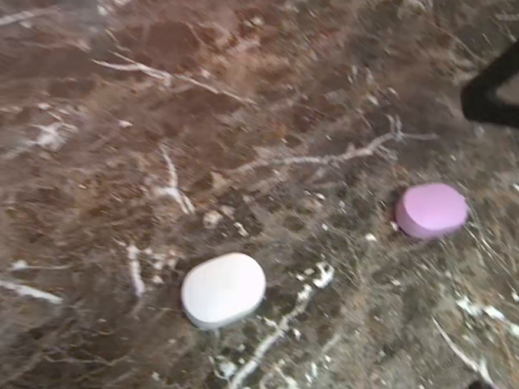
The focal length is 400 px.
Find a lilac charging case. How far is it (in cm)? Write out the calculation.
Position in the image: (430, 208)
Edge pixels: (395, 211), (468, 211)
Size in pixels = 468 - 395 = 73 px
Physical size: about 6.4 cm
Distance = focal length * physical size / size in pixels = 400 * 6.4 / 73 = 35.1 cm
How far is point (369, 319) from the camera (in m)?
0.308
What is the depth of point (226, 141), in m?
0.378
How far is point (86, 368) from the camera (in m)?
0.263
